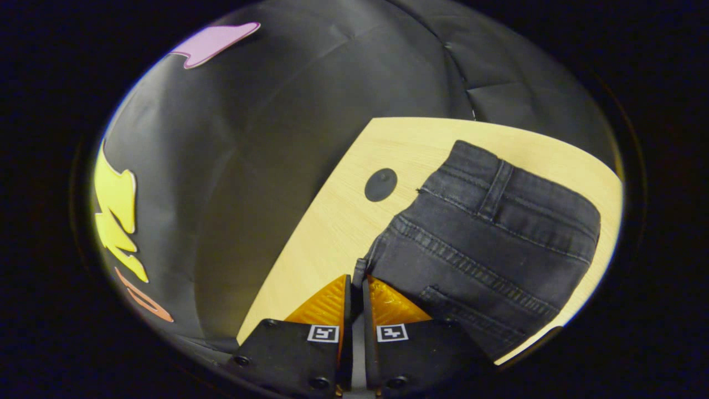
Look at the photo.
Estimate the distance from the camera to pixel <277, 227>. I need it in inches. about 15.7 inches
Work out how far pixel <277, 227> is from pixel <268, 116>. I need it in inches. about 10.8 inches
Could you check which is nearer to the camera, pixel <266, 267> or pixel <268, 116>? pixel <268, 116>
Estimate the camera's range to pixel <243, 123>. I need it in inches. about 9.4 inches
Next, the distance between pixel <266, 267> and pixel <201, 210>. I need it in inches. about 9.6 inches
Depth comparison between pixel <201, 210> and pixel <348, 101>: which is farther? pixel <348, 101>
